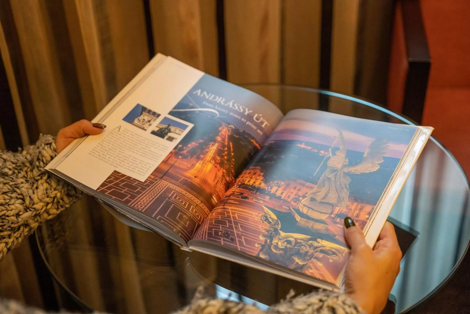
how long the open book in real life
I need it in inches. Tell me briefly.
The true length of the open book, not its pixel size, is 18.1 inches.
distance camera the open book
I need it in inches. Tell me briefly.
The open book appears at a camera distance of 37.4 inches.
